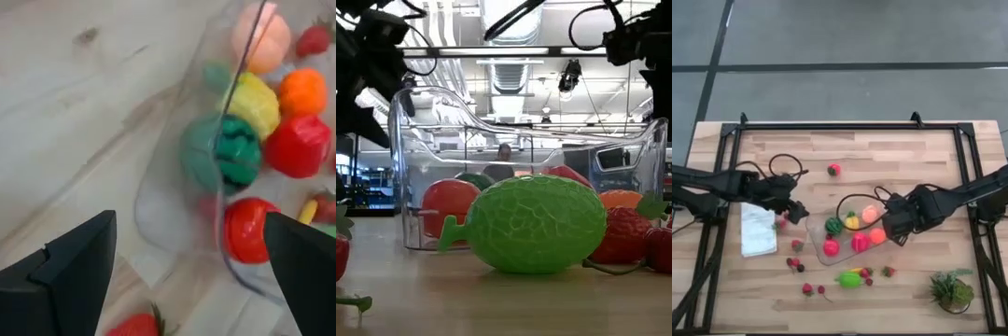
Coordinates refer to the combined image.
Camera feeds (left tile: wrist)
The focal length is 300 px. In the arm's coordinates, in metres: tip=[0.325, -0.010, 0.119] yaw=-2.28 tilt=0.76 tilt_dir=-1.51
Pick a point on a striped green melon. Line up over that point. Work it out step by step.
Striped green melon: at (222, 154)
Going straight down, the gripper lands at: (82, 220)
Error right in the picture: about 0.074 m
Error up in the picture: about 0.044 m
Picture right, in the arm's axes = (cos(yaw), sin(yaw)) = (cos(-2.28), sin(-2.28)) = (-0.651, -0.759)
Picture up, in the arm's axes = (-sin(yaw), cos(yaw)) = (0.759, -0.651)
Move = error right * picture right + error up * picture up = 0.074 * (-0.651, -0.759) + 0.044 * (0.759, -0.651) = (-0.015, -0.085) m
New position = tip + move = (0.325, -0.010) + (-0.015, -0.085) = (0.310, -0.095) m
Length of the move = sqrt((-0.015)^2 + (-0.085)^2) = 0.086 m
Already lined up (within 0.02 m)? 0.086 >= 0.02, so no
